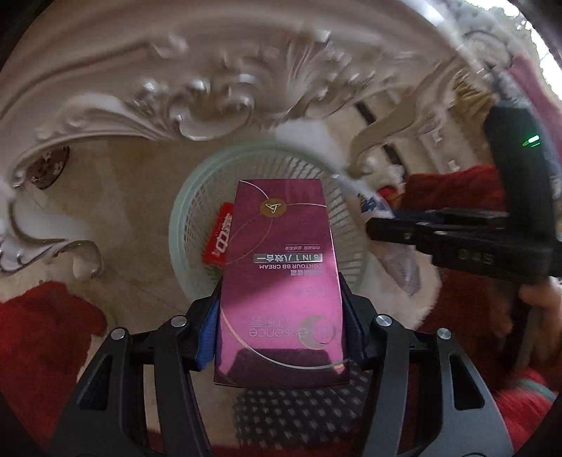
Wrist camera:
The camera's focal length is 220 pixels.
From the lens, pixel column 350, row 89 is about 0.21 meters away.
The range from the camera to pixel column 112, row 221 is 0.37 meters.
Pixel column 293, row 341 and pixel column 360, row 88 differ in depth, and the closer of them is pixel column 293, row 341.
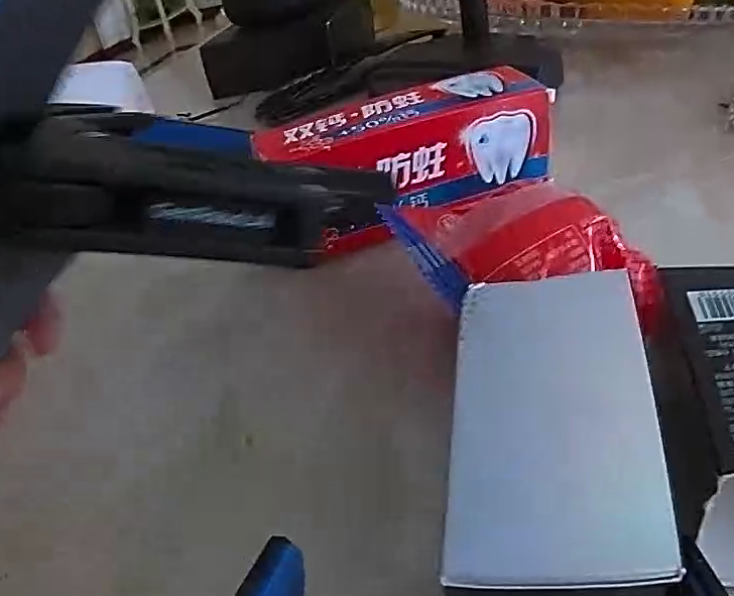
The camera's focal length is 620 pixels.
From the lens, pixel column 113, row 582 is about 0.15 meters away.
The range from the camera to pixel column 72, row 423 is 0.20 meters.
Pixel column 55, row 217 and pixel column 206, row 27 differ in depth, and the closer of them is pixel column 55, row 217.
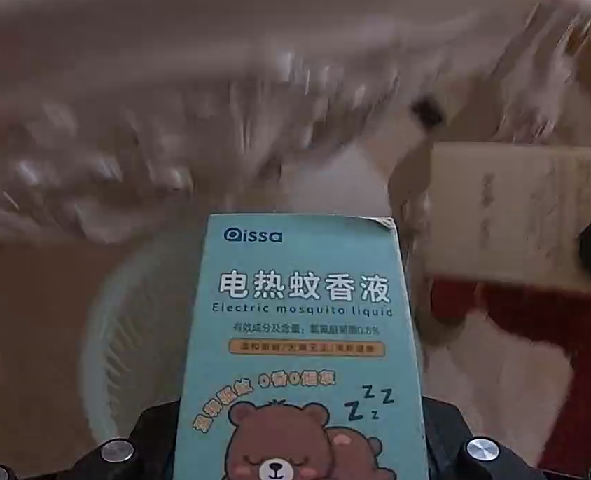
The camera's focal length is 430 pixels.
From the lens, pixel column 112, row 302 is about 0.27 meters away.
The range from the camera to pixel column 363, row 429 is 0.07 meters.
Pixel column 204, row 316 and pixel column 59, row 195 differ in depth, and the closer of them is pixel column 204, row 316.
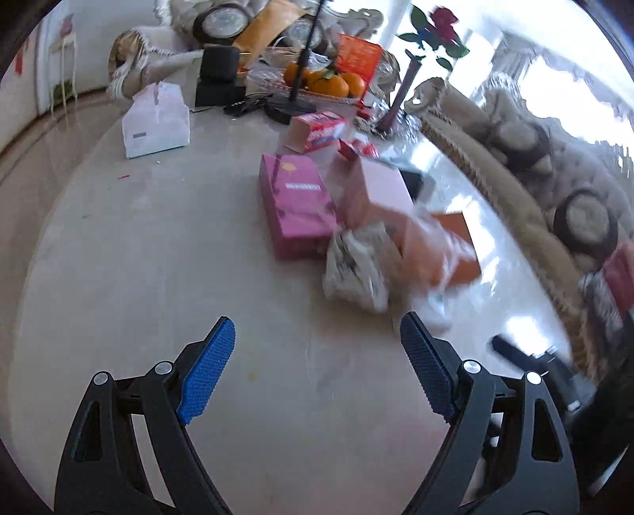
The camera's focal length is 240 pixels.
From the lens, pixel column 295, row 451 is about 0.11 meters away.
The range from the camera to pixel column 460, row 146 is 0.89 meters.
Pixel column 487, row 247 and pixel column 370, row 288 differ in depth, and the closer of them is pixel column 370, row 288.
